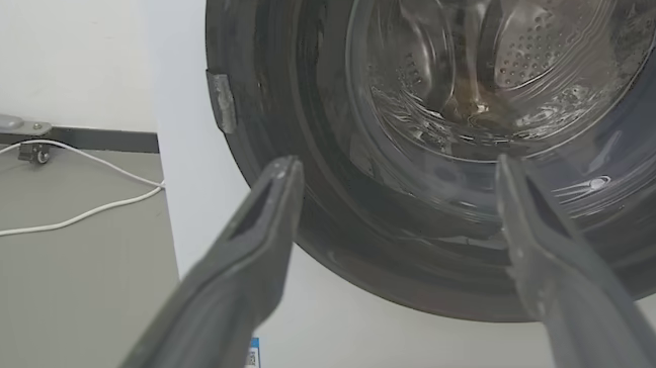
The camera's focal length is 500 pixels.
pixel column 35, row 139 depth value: 120 centimetres
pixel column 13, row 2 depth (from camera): 102 centimetres
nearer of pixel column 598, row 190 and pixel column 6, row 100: Pixel column 598, row 190
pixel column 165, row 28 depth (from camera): 40 centimetres
